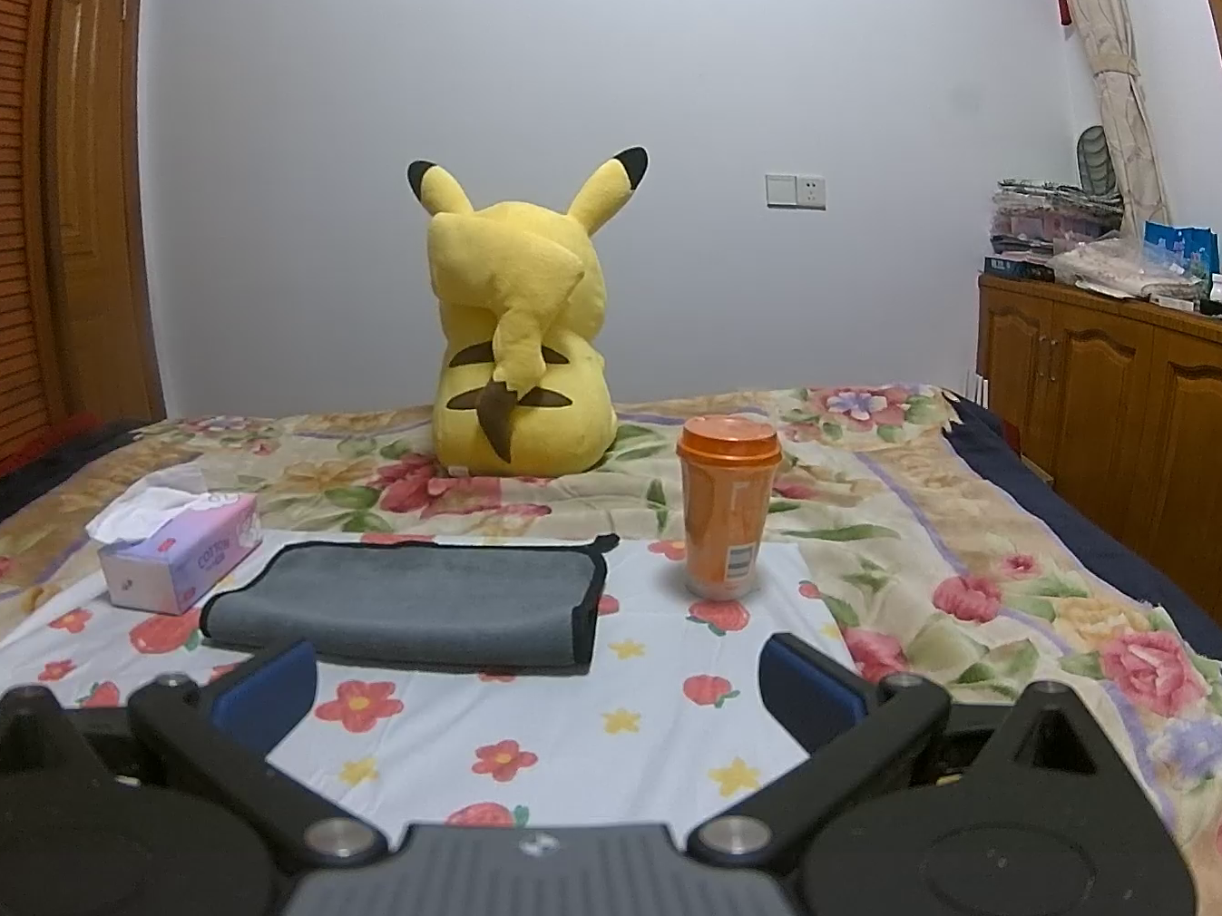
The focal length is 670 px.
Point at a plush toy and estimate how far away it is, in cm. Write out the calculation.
Pixel: (525, 405)
Edges: (530, 204), (547, 475)
Size in the image = sqrt((547 - 530)**2 + (475 - 204)**2) = 272 px
Real size ~ 34.5 cm
Distance from the camera = focal length * real size / size in the image = 670 * 34.5 / 272 = 85.0 cm
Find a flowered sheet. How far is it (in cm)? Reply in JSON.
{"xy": [933, 573], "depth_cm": 54.6}
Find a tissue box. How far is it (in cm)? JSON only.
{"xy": [162, 573], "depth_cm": 48.7}
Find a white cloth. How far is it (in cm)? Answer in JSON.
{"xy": [646, 736], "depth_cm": 36.5}
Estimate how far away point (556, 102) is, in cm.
155.9
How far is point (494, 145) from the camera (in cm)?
161.4
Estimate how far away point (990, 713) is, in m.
0.078
